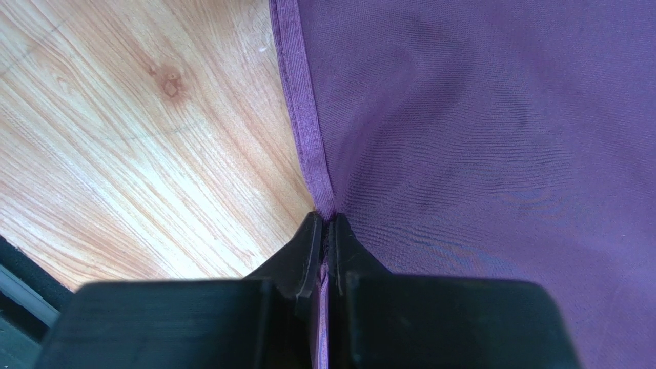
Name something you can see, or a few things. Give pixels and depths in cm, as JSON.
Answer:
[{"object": "hem", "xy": [308, 138], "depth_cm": 13.8}]

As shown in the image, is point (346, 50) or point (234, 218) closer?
point (346, 50)

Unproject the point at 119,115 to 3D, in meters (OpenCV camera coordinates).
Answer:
(-0.085, -0.028, 0.136)

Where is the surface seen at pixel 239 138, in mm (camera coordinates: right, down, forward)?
(-36, -19, 140)

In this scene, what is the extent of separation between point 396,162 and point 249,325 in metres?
0.12

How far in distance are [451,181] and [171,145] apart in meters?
0.12

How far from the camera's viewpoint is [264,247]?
0.16 metres

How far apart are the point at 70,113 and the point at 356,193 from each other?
12.5 cm

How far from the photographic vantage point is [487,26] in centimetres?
12.5

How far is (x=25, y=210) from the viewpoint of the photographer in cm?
15.2

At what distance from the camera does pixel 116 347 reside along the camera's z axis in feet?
0.10

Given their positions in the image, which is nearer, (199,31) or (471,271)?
(199,31)

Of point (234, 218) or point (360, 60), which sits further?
point (234, 218)

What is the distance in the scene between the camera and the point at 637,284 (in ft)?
0.55

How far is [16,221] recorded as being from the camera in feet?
0.51

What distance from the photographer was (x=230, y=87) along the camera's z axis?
13.2cm

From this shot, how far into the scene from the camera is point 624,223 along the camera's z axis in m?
0.15

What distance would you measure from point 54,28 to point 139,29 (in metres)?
0.03
